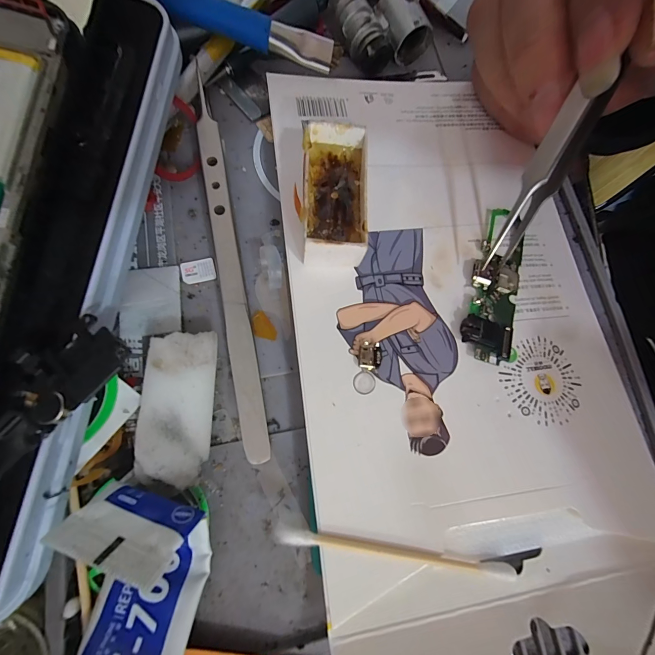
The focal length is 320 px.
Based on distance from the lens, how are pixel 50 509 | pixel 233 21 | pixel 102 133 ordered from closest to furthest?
pixel 50 509 → pixel 102 133 → pixel 233 21

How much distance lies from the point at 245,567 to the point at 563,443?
0.112 m

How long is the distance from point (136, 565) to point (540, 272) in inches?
6.29

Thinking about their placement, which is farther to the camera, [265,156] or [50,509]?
[265,156]

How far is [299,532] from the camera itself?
9.2 centimetres

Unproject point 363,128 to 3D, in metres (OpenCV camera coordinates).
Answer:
(0.013, -0.070, 0.111)

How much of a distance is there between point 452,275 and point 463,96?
9.6cm

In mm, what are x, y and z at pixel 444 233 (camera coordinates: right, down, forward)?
(46, -37, 125)

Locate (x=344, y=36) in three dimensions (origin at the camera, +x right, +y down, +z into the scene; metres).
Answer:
(0.008, -0.138, 0.149)

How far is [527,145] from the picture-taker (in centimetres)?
14.3

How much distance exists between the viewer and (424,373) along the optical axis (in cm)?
11.1

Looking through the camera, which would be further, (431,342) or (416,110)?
(416,110)

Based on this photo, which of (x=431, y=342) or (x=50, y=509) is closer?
(x=50, y=509)

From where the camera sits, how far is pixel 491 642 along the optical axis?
89 millimetres

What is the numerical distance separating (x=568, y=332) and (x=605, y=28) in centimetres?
9.2

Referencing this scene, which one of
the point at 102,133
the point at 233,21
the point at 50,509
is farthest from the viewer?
the point at 233,21

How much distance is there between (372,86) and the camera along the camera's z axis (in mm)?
144

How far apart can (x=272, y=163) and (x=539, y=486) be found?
0.523 feet

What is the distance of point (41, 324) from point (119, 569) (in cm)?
6.7

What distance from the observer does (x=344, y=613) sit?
0.296 feet

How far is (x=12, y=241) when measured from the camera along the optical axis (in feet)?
0.260

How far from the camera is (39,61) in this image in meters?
0.087

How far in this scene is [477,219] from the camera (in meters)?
0.129
